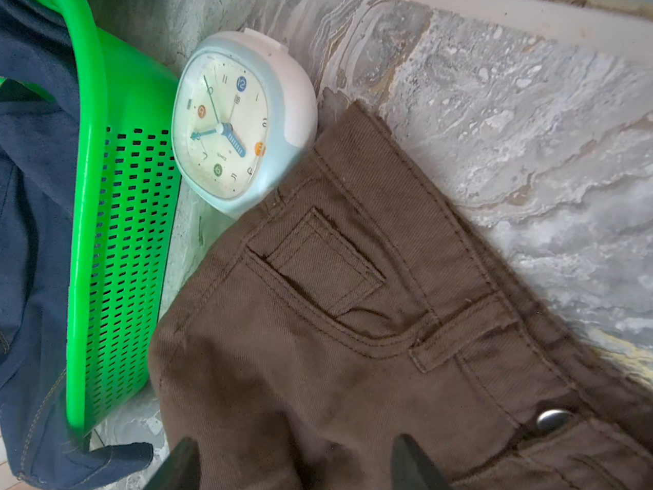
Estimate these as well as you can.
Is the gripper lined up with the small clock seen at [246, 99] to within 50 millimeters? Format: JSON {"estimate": false}
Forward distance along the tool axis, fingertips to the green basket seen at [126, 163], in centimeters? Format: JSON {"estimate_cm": 16.7}
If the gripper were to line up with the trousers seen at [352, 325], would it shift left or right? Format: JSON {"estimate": "right"}
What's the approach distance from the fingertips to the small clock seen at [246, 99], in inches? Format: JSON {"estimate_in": 5.9}
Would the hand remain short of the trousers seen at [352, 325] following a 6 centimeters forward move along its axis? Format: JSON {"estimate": true}
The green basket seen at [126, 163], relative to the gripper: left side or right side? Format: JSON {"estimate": "left"}
